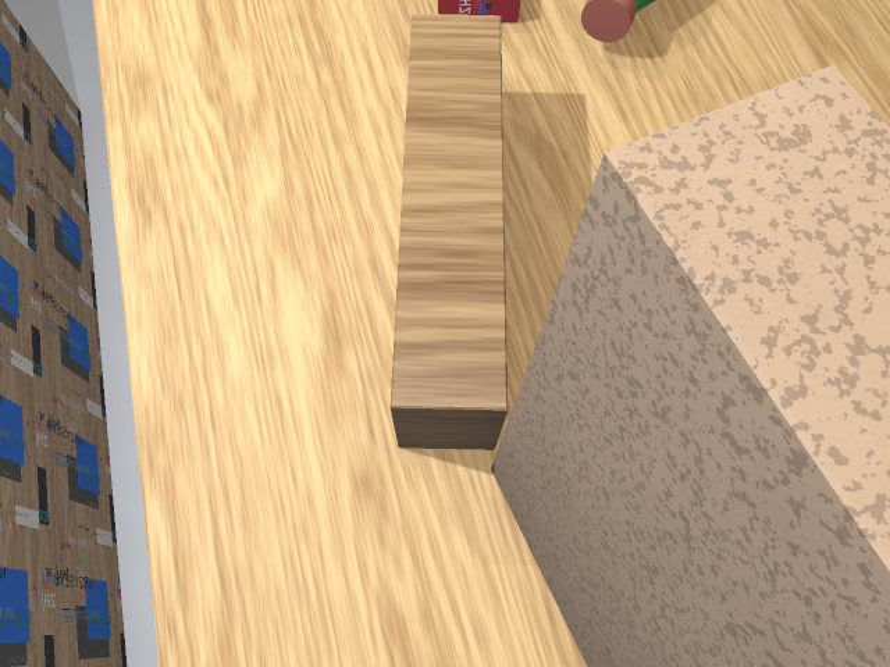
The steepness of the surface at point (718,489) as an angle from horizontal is 90°.
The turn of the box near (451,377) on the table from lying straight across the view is 89°.
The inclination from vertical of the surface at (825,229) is 90°.
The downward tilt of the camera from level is 67°.
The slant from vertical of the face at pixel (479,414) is 2°.
